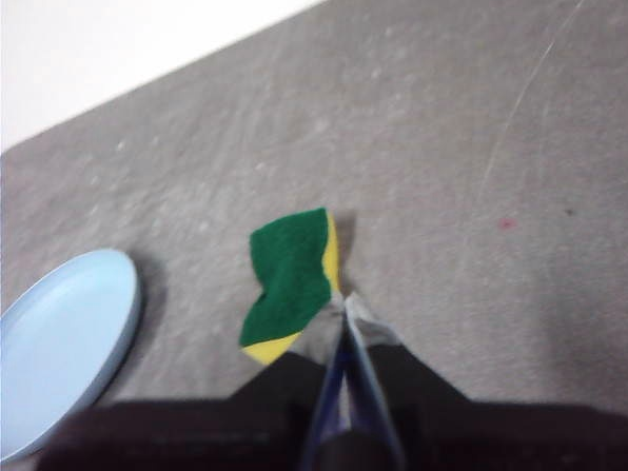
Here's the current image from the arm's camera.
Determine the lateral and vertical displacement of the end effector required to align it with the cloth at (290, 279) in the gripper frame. left 3.6 centimeters; down 8.1 centimeters
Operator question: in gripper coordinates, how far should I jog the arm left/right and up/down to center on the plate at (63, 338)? left 25.7 centimeters; down 19.0 centimeters
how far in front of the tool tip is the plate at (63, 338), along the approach 25.2 centimeters
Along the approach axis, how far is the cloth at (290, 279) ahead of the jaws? 16.5 centimeters
